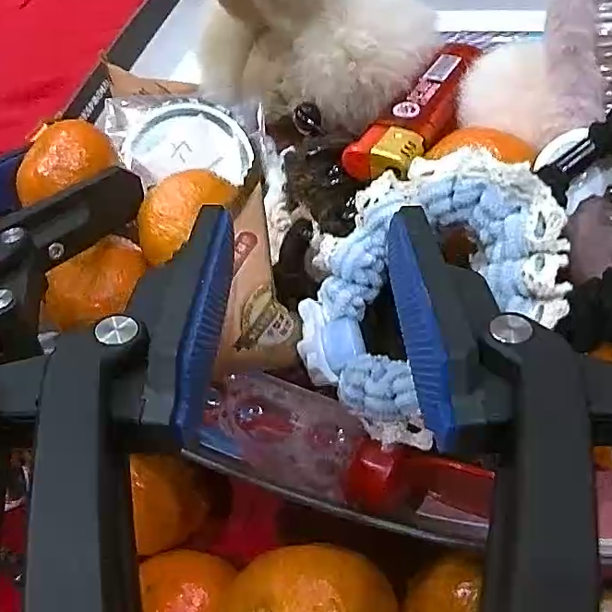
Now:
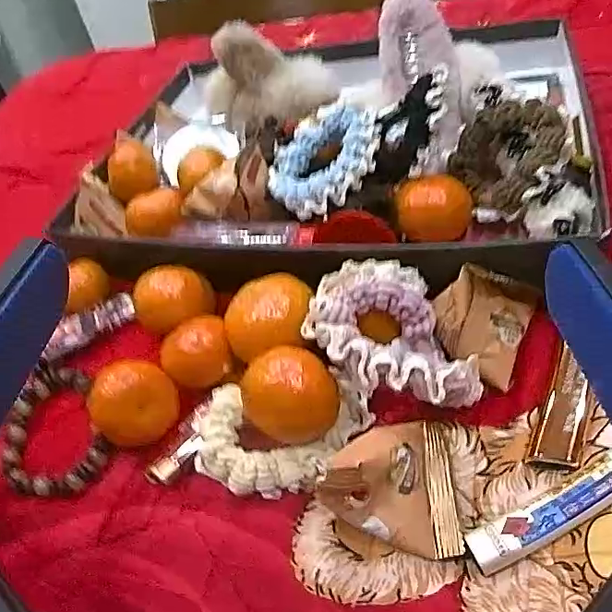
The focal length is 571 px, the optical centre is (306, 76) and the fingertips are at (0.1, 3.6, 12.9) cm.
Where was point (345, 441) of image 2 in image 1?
out of view
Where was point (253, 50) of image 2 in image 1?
out of view
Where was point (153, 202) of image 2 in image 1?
[89, 293]
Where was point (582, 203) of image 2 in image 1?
out of view
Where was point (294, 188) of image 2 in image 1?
[360, 376]
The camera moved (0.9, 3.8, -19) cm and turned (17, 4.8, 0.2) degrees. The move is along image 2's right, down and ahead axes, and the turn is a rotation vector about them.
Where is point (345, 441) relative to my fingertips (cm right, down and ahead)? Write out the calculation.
Same point in image 1: out of view, so can't triangulate
Estimated depth: about 18.7 cm
Right of the camera: about 1.5 cm
Down from the camera: about 14.1 cm
From the fingertips = (right, down, depth) - fingertips = (1.5, 14.1, 18.7) - (0.1, 3.6, 12.9) = (1.4, 10.5, 5.8) cm
Between the fingers? no
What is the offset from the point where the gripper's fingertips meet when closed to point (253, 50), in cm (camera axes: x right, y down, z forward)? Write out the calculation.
Same point in image 1: out of view, so can't triangulate
Estimated depth: about 36.6 cm
Right of the camera = (x - centre x) * depth / focal length = (253 - 306) * 36.6 / 571 = -3.4 cm
Down from the camera = (y - centre y) * depth / focal length = (50 - 76) * 36.6 / 571 = -1.7 cm
From the fingertips = (right, down, depth) - fingertips = (-3.4, -1.7, 36.6) - (0.1, 3.6, 12.9) = (-3.5, -5.3, 23.7) cm
Between the fingers? no
